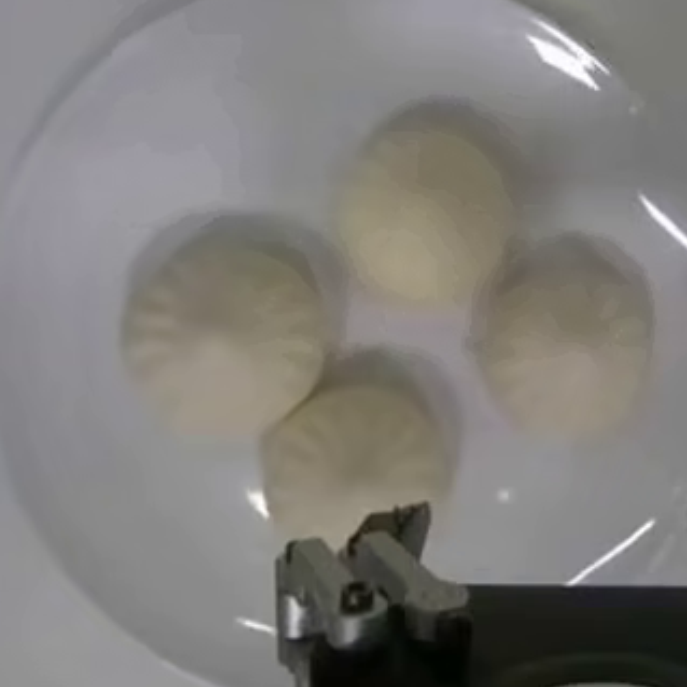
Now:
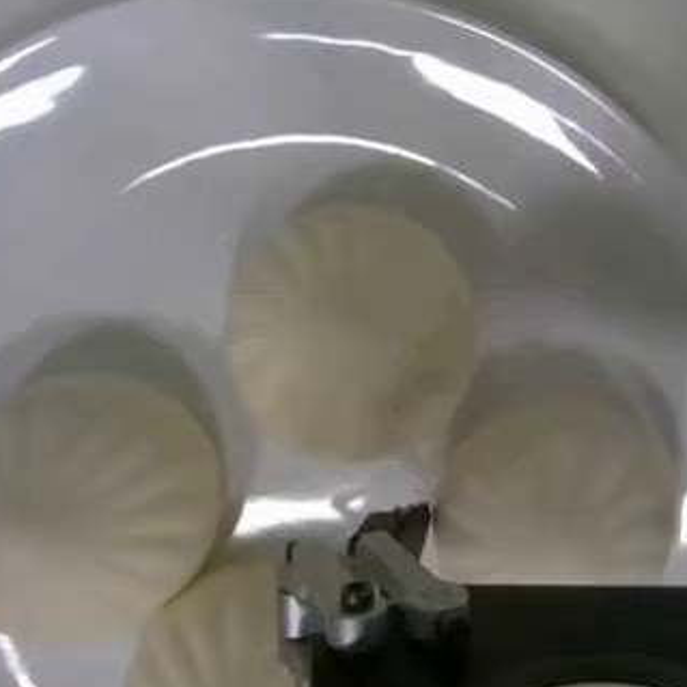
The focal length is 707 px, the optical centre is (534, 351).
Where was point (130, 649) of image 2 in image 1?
[253, 457]
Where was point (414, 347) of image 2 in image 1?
[476, 214]
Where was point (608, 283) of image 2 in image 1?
[598, 187]
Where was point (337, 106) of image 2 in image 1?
[404, 54]
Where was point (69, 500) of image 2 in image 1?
[239, 317]
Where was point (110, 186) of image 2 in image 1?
[238, 108]
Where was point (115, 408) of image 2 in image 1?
[256, 262]
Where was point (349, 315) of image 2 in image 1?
[432, 190]
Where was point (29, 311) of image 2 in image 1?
[175, 201]
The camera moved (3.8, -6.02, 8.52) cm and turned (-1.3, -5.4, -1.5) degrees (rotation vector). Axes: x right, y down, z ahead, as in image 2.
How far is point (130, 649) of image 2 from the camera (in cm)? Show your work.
Match in image 1: (253, 457)
Lens distortion: small
Corrected for the turn = (253, 457) rotated by (1.3, 5.4, 1.5) degrees = (326, 431)
Shift in y = 431 − 649 = -218 px
Pixels from centre = 431 − 351 = 80 px
Depth = (focal length × move down − pixels from centre × move ahead) ÷ shift = (707 × (-6.02) − 80 × 8.52) ÷ (-218) = (-4256.14 − 681.6) ÷ (-218) = -4937.74 ÷ (-218) = 22.7 cm
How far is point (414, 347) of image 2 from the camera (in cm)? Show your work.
Match in image 1: (476, 214)
Lens distortion: small
Corrected for the turn = (476, 214) rotated by (1.3, 5.4, 1.5) degrees = (546, 197)
Shift in y = 197 − 347 = -150 px
Pixels from centre = 197 − 351 = -154 px
Depth = (focal length × move down − pixels from centre × move ahead) ÷ shift = (707 × (-6.02) − (-154) × 8.52) ÷ (-150) = (-4256.14 − (-1312.08)) ÷ (-150) = -2944.06 ÷ (-150) = 19.6 cm
